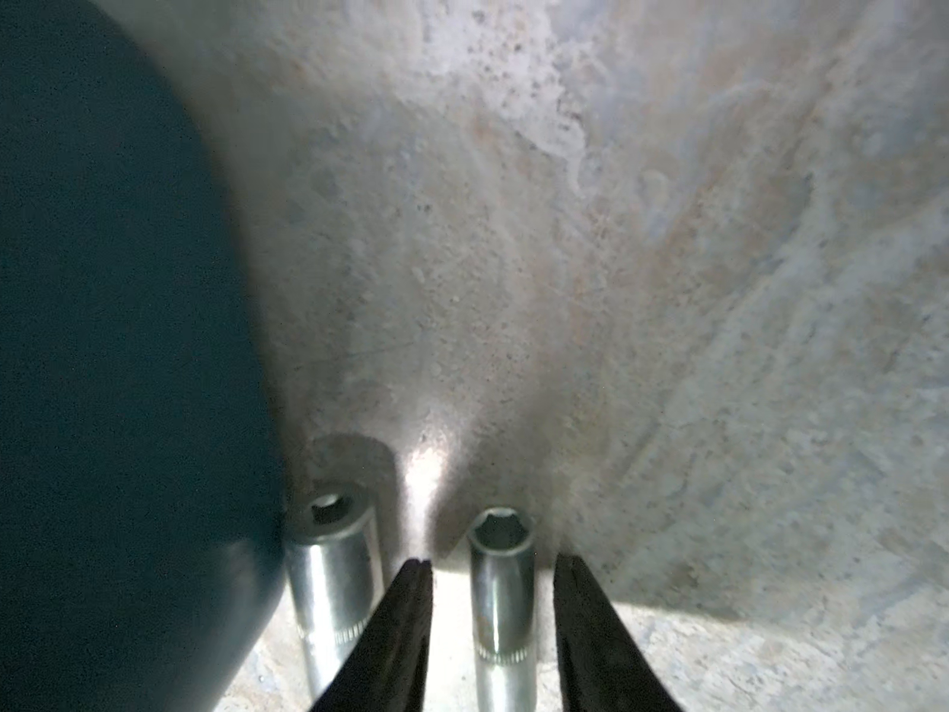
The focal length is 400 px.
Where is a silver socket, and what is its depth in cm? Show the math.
Location: (502, 565)
Edge pixels: (472, 611), (534, 608)
Apparent size = √((534 - 472)² + (611 - 608)²) = 62 px
True size ≈ 1.3 cm
Distance from the camera = focal length · true size / apparent size = 400 · 1.3 / 62 = 8.4 cm
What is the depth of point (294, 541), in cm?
8.2
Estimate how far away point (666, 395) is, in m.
0.080
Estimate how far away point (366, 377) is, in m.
0.088
